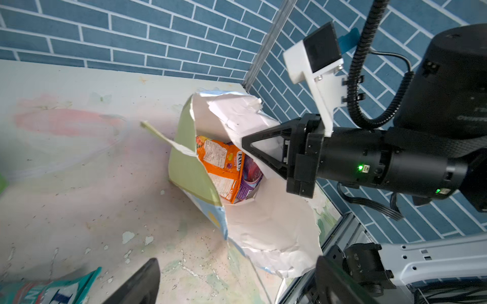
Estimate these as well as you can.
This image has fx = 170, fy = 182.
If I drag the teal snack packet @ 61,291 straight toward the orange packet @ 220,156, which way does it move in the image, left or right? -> right
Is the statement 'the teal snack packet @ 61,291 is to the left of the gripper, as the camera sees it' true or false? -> true
